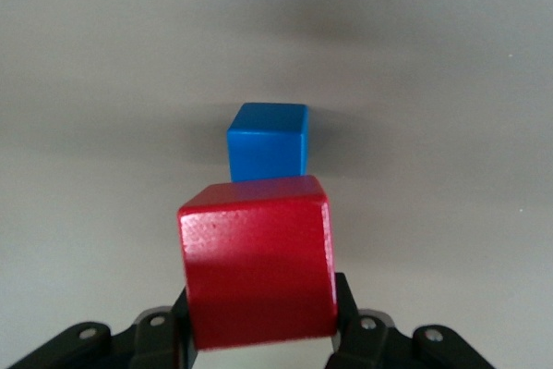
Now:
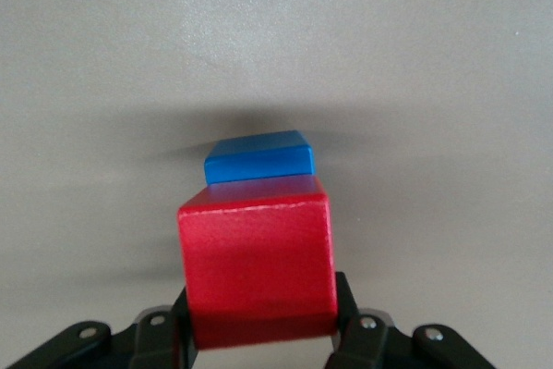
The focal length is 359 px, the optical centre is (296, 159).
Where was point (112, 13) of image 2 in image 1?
out of view
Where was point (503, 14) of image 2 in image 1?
[501, 35]
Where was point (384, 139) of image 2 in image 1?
[374, 121]
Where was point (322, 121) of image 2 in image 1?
[326, 100]
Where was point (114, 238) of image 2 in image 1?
[164, 157]
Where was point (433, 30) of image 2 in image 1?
[433, 40]
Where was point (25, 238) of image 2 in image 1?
[104, 147]
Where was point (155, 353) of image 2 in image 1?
on the gripper
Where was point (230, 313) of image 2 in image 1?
moved
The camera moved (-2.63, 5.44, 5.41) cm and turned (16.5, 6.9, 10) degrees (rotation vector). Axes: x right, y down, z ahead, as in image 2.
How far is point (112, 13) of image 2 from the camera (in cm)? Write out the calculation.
In image 1: out of view, so can't triangulate
Estimated depth ≈ 18.5 cm
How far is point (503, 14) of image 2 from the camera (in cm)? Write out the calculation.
In image 1: (501, 35)
Lens distortion: small
With the camera's turn undone = (501, 35) rotated by (-16.5, -6.9, -10) degrees = (424, 120)
Parallax in y = 120 − 14 = 106 px
Pixels from centre = 120 − 159 = -39 px
Depth = (focal length × move down − pixels from centre × move ahead) / parallax = (359 × 5.44 − (-39) × 5.41) / 106 = (1952.96 − (-210.99)) / 106 = 2163.95 / 106 = 20.4 cm
